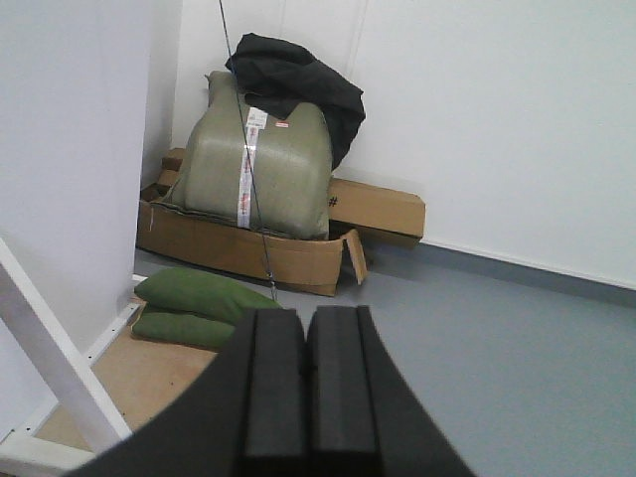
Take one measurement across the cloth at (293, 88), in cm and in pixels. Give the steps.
Actual size ≈ 62.1 cm
Endpoints: (236, 45), (356, 135)
Size in pixels = √((356 - 236)² + (135 - 45)²) = 150 px
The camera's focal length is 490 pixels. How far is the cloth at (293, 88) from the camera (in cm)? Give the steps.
Depth = focal length · actual size / size in pixels = 490 · 62.1 / 150 = 202.9 cm
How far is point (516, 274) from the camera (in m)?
2.49
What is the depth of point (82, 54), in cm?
104.5
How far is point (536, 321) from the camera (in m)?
2.16
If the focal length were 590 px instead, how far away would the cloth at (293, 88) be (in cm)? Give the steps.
Depth = focal length · actual size / size in pixels = 590 · 62.1 / 150 = 244.3 cm
